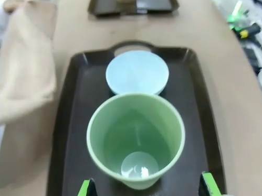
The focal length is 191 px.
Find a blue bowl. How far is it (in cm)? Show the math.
Position in the image: (137, 73)
Endpoints: (105, 72), (168, 72)
Apparent size = 168 - 105 = 63 px
Physical size ~ 11.5 cm
Depth = focal length * physical size / apparent size = 191 * 11.5 / 63 = 34.9 cm
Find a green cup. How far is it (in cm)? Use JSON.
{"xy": [135, 139], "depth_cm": 27.4}
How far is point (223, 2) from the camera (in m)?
0.746
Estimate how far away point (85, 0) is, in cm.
60.3
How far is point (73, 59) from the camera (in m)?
0.411
